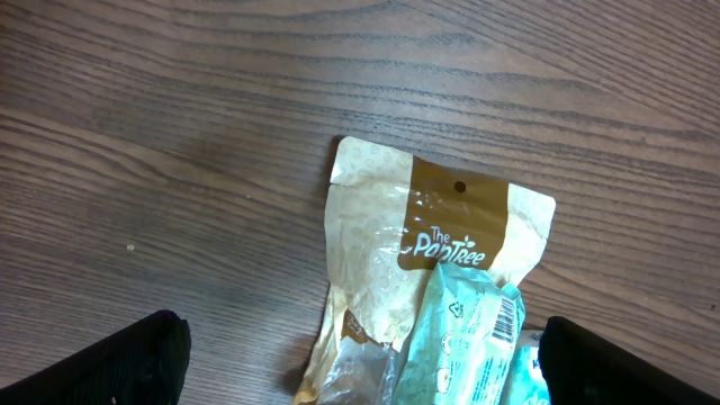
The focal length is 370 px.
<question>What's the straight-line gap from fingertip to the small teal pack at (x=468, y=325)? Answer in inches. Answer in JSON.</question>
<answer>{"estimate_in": 4.9}</answer>
